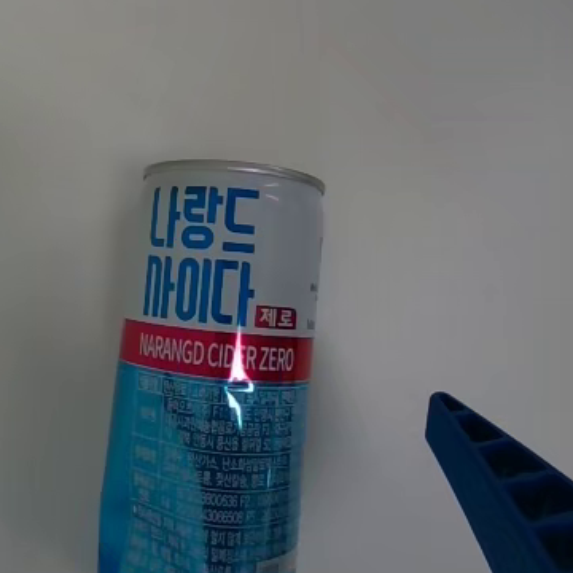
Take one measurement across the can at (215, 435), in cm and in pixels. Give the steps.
Physical size: about 5.2 cm
Edges: (109, 427), (305, 442)
Apparent size = sqrt((305 - 109)^2 + (442 - 427)^2) = 197 px
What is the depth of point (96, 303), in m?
0.20
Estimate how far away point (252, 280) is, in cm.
15.3
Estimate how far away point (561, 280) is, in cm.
19.7
